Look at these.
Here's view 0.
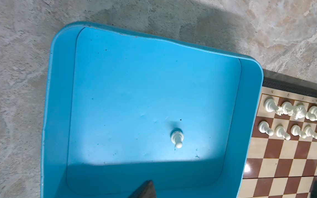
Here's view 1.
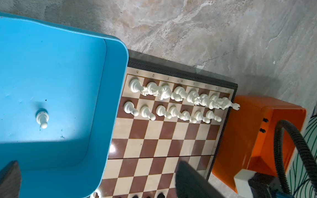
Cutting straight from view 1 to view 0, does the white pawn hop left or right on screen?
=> right
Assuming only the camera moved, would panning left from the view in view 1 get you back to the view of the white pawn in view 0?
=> yes
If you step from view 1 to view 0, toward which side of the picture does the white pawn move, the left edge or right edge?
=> right edge
